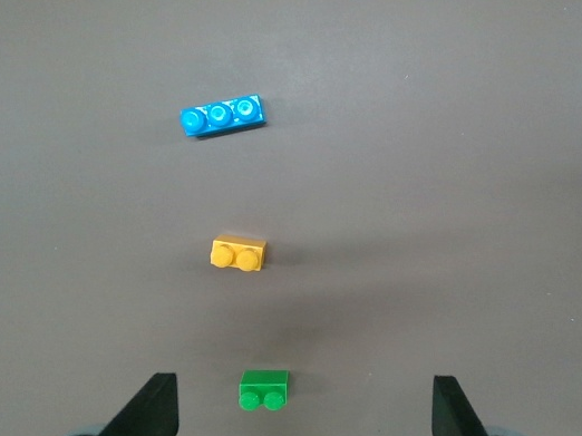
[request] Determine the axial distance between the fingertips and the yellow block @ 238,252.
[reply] Close to 37.7cm.
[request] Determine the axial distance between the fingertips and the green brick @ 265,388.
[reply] Close to 39.5cm.
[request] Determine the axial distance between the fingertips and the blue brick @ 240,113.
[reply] Close to 35.5cm.
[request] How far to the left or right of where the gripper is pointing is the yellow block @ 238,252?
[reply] It's 11.1cm to the left.
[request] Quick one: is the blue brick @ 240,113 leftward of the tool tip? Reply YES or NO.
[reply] YES.
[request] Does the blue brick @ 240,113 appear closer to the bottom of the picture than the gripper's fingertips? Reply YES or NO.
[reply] NO.
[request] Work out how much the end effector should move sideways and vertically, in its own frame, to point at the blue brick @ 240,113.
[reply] You'd move 10.1cm to the left and 15.8cm up.
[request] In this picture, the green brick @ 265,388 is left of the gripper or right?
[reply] That's left.
